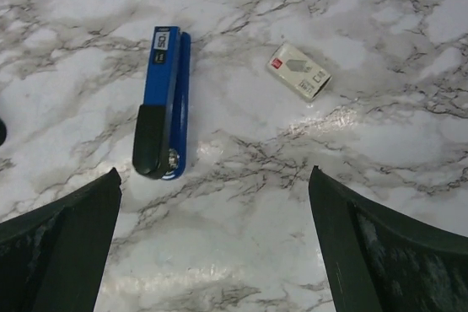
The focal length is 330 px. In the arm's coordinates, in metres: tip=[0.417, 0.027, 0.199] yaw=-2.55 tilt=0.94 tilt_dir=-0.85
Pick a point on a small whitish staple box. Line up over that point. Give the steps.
Small whitish staple box: pixel (289, 64)
Where the gripper would land: (255, 166)
Error right in the picture ~ 0.035 m
Error up in the picture ~ 0.096 m
Picture right, in the arm's axes = (cos(yaw), sin(yaw)) = (cos(-2.55), sin(-2.55)) = (-0.830, -0.558)
Picture up, in the arm's axes = (-sin(yaw), cos(yaw)) = (0.558, -0.830)
Move = error right * picture right + error up * picture up = 0.035 * (-0.830, -0.558) + 0.096 * (0.558, -0.830) = (0.025, -0.099) m
Goal = tip + move = (0.417, 0.027) + (0.025, -0.099) = (0.442, -0.072) m
Length of the move = sqrt(0.025**2 + (-0.099)**2) = 0.102 m
Lined up to begin with (within 0.02 m)? 0.102 >= 0.02, so no
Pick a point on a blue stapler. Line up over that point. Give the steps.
Blue stapler: pixel (160, 142)
Where the gripper would land: (255, 166)
Error right in the picture ~ -0.077 m
Error up in the picture ~ 0.023 m
Picture right, in the arm's axes = (cos(yaw), sin(yaw)) = (cos(-2.55), sin(-2.55)) = (-0.830, -0.558)
Picture up, in the arm's axes = (-sin(yaw), cos(yaw)) = (0.558, -0.830)
Move = error right * picture right + error up * picture up = -0.077 * (-0.830, -0.558) + 0.023 * (0.558, -0.830) = (0.077, 0.024) m
Goal = tip + move = (0.417, 0.027) + (0.077, 0.024) = (0.494, 0.051) m
Length of the move = sqrt(0.077**2 + 0.024**2) = 0.081 m
Lined up to begin with (within 0.02 m)? 0.081 >= 0.02, so no
